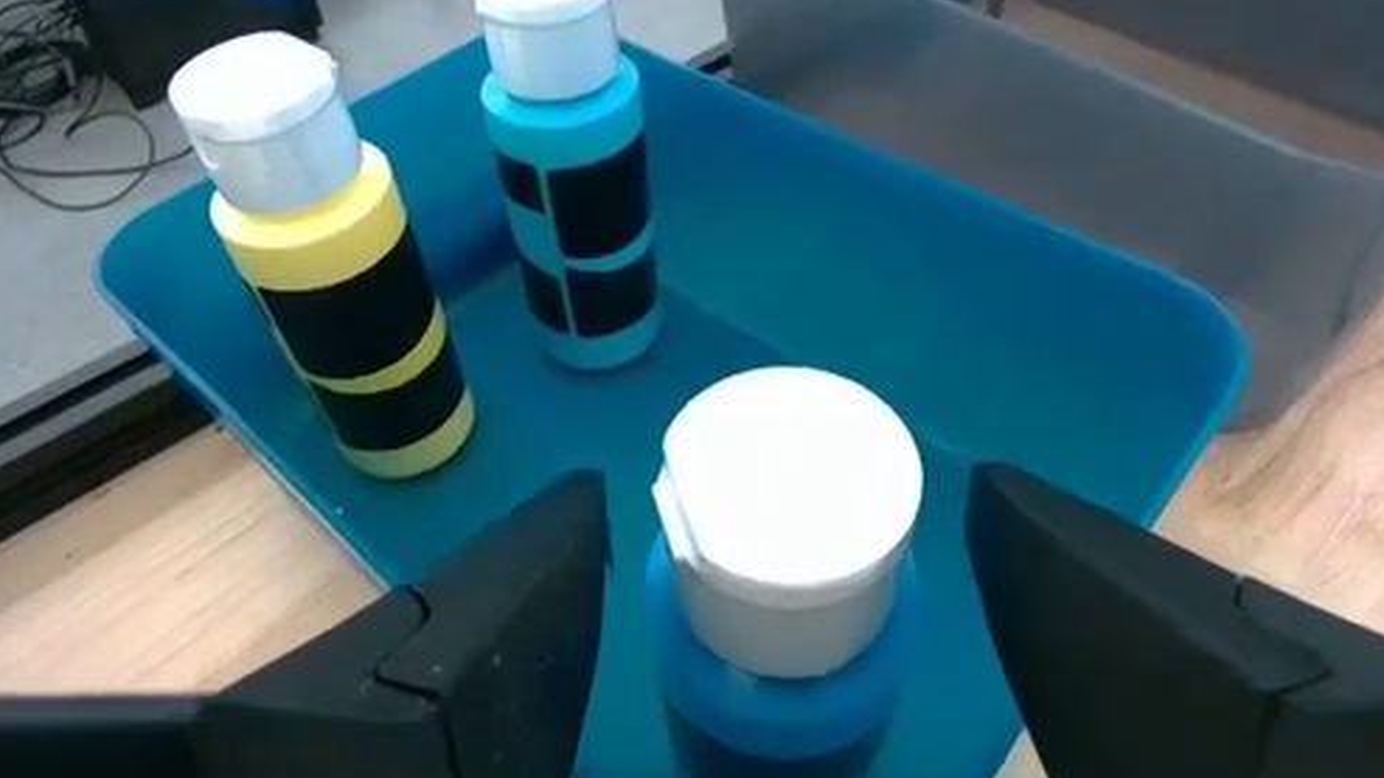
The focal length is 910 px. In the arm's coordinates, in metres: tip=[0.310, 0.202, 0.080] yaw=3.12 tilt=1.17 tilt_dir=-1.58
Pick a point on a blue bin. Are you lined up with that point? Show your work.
Blue bin: pixel (1028, 355)
Where the gripper would land if lowered vertically: (782, 493)
Offset right in the image ≈ 0.057 m
Offset up in the image ≈ 0.066 m
Image right, in the arm's axes = (cos(yaw), sin(yaw)) = (cos(3.12), sin(3.12)) = (-1.000, 0.022)
Image up, in the arm's axes = (-sin(yaw), cos(yaw)) = (-0.022, -1.000)
Move = offset right * image right + offset up * image up = 0.057 * (-1.000, 0.022) + 0.066 * (-0.022, -1.000) = (-0.058, -0.065) m
New position = tip + move = (0.310, 0.202) + (-0.058, -0.065) = (0.252, 0.137) m
Length of the move = sqrt((-0.058)^2 + (-0.065)^2) = 0.087 m
Lined up (within 0.02 m)? 0.087 >= 0.02, so no
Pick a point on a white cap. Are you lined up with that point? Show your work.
White cap: pixel (781, 549)
Where the gripper would land if lowered vertically: (782, 493)
Offset right in the image ≈ -0.002 m
Offset up in the image ≈ -0.019 m
Image right, in the arm's axes = (cos(yaw), sin(yaw)) = (cos(3.12), sin(3.12)) = (-1.000, 0.022)
Image up, in the arm's axes = (-sin(yaw), cos(yaw)) = (-0.022, -1.000)
Move = offset right * image right + offset up * image up = -0.002 * (-1.000, 0.022) + (-0.019) * (-0.022, -1.000) = (0.002, 0.019) m
New position = tip + move = (0.310, 0.202) + (0.002, 0.019) = (0.312, 0.221) m
Length of the move = sqrt(0.002^2 + 0.019^2) = 0.019 m
Lined up (within 0.02 m)? 0.019 < 0.02, so yes
